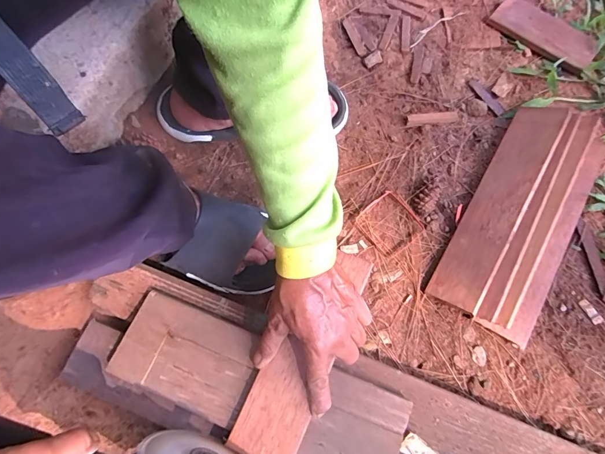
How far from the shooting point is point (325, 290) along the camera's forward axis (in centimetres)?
32.5

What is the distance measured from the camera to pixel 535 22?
1.695 ft

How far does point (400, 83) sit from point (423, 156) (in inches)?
4.97

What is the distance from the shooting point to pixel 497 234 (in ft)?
1.344

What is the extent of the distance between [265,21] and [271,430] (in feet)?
1.127

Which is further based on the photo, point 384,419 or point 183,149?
point 183,149

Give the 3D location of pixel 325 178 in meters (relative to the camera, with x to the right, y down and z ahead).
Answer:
(0.019, -0.039, 0.284)

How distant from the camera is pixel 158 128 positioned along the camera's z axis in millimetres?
534

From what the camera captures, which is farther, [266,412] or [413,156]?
[413,156]

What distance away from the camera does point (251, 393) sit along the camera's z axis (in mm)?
356

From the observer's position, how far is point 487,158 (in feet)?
1.578

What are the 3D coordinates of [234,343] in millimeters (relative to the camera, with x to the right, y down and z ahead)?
(-70, 122, 381)

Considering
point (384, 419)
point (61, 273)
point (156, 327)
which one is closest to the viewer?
point (61, 273)

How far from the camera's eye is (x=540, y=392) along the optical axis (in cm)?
39.2

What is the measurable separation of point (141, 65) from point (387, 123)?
0.338 metres

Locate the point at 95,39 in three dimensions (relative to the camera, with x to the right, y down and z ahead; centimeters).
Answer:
(-23.8, -21.8, 43.3)

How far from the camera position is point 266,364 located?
0.358m

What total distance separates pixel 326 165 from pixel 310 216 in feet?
0.140

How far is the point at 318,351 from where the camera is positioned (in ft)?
1.047

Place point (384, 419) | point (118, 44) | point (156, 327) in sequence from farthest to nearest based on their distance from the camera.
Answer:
point (118, 44) → point (156, 327) → point (384, 419)

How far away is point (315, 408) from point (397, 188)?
11.35 inches

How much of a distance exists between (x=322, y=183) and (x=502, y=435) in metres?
0.323

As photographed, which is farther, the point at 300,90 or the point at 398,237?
the point at 398,237
